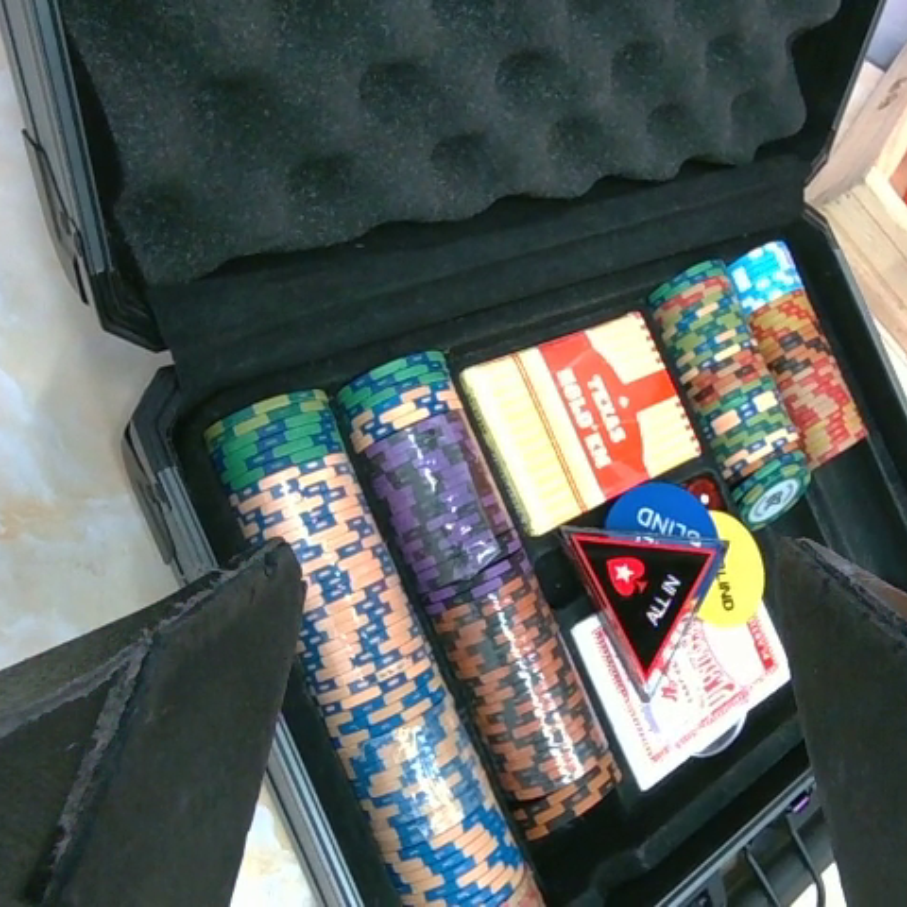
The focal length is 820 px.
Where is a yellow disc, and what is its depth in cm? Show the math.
Location: (732, 603)
Endpoints: (727, 625), (741, 524)
Size in the image = sqrt((741 - 727)^2 + (625 - 524)^2) = 102 px
True size: about 4.3 cm
Depth = focal length * true size / size in the image = 820 * 4.3 / 102 = 34.6 cm
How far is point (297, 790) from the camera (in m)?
0.212
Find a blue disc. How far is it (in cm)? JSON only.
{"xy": [660, 509], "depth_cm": 32.2}
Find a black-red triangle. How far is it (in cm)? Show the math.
Location: (649, 599)
Endpoints: (630, 666), (642, 537)
Size in the image = sqrt((642 - 630)^2 + (666 - 537)^2) = 130 px
True size: about 4.8 cm
Depth = focal length * true size / size in the image = 820 * 4.8 / 130 = 30.3 cm
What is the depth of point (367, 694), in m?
0.233
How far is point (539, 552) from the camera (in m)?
0.298
